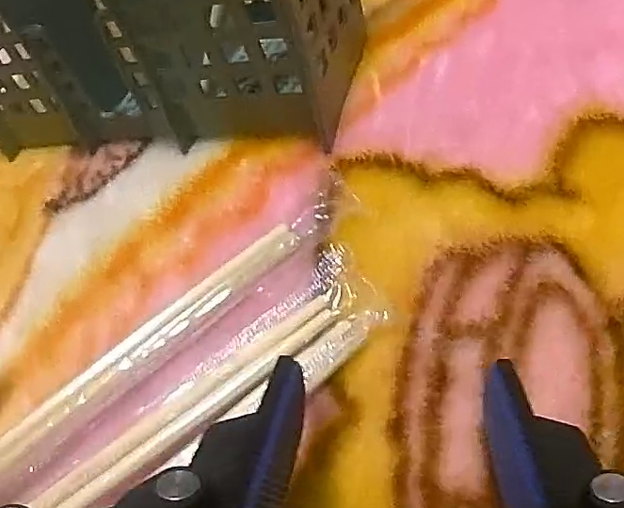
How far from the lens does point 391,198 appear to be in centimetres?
17.6

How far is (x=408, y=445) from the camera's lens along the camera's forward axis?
0.133 m

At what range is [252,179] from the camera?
19.7 centimetres

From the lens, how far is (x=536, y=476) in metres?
0.082

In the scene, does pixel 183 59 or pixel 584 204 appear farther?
pixel 183 59

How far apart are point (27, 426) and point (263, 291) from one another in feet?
0.272

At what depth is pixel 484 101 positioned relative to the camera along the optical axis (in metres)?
0.187

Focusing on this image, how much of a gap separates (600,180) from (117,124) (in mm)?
181

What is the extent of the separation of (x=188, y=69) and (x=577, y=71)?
13.6 cm

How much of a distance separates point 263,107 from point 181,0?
0.159 feet

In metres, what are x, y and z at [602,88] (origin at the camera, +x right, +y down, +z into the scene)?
(0.099, -0.057, 0.174)

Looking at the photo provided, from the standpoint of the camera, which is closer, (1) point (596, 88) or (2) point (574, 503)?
(2) point (574, 503)

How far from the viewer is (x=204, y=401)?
0.496 ft

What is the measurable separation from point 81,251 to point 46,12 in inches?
3.42

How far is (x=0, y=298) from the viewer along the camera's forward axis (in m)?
0.203

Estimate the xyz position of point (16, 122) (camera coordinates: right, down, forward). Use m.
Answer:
(-0.140, -0.058, 0.240)

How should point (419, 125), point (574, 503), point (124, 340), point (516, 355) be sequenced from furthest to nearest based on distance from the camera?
point (419, 125)
point (124, 340)
point (516, 355)
point (574, 503)

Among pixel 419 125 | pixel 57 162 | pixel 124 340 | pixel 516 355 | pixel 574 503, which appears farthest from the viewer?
pixel 57 162

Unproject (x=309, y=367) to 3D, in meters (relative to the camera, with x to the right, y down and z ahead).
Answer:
(-0.001, 0.029, 0.149)

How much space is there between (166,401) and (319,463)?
0.047 m

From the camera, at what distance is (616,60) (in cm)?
18.0

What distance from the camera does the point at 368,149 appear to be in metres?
0.190
